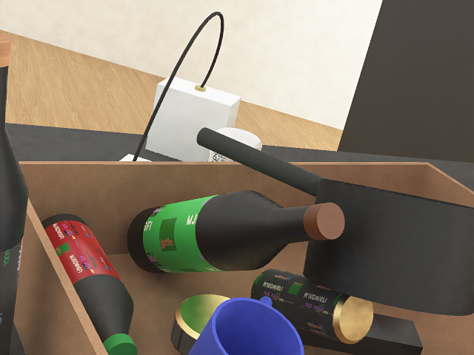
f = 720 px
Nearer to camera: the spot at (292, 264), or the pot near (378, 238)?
pot near (378, 238)

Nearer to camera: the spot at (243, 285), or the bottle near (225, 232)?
bottle near (225, 232)

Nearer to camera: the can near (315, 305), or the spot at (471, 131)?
can near (315, 305)

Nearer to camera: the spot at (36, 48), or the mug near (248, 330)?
mug near (248, 330)

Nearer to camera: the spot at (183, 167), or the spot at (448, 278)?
spot at (448, 278)

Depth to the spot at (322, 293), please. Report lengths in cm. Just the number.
68.3

